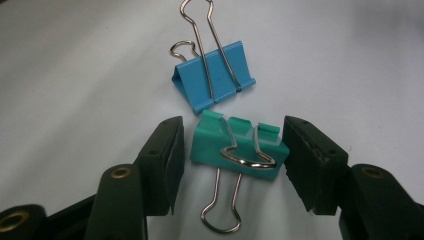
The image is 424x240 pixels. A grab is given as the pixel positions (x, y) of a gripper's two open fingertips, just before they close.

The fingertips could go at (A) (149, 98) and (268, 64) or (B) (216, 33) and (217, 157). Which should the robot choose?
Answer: A

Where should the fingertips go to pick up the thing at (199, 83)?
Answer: [[152, 111], [262, 55]]

